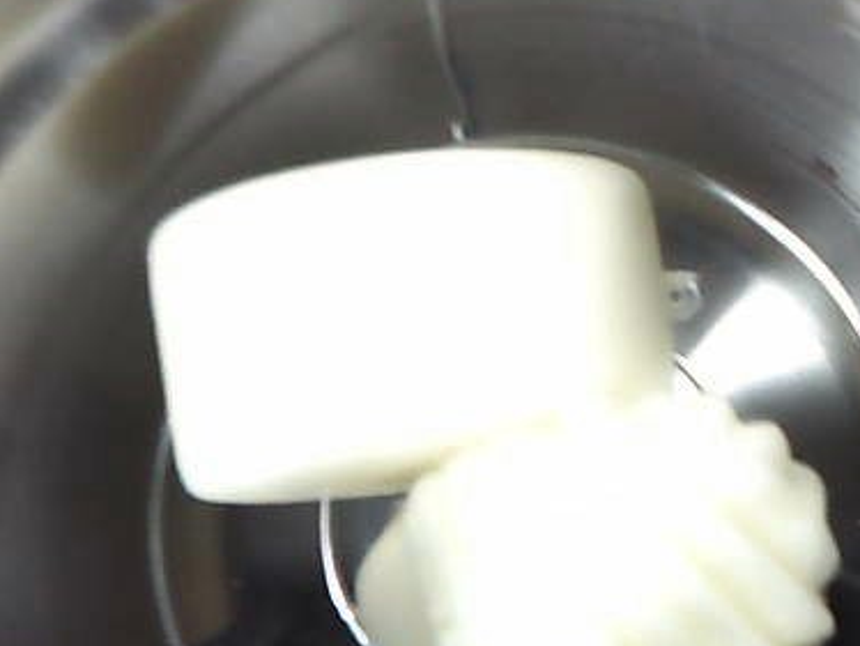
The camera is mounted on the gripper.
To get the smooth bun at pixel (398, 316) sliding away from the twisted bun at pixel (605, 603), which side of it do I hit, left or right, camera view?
Right.
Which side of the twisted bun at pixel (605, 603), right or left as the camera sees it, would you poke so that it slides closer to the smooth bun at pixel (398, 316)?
Right.
